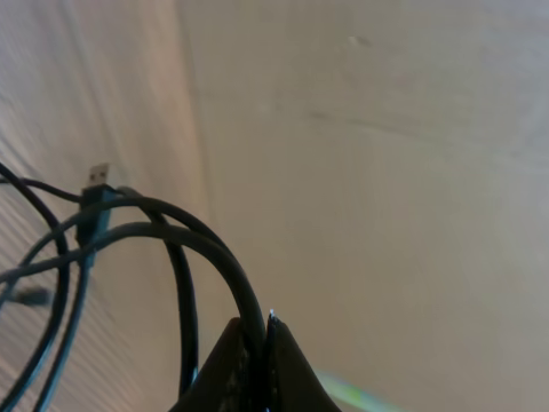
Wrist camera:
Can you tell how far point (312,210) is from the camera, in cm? Approximately 59 centimeters.
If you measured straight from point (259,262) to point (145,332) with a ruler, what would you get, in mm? Approximately 247 millimeters.
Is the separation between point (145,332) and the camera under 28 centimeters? No.
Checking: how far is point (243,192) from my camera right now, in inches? Approximately 25 inches.
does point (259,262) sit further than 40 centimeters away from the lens Yes.
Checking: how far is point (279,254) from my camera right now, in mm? Approximately 690 millimeters.
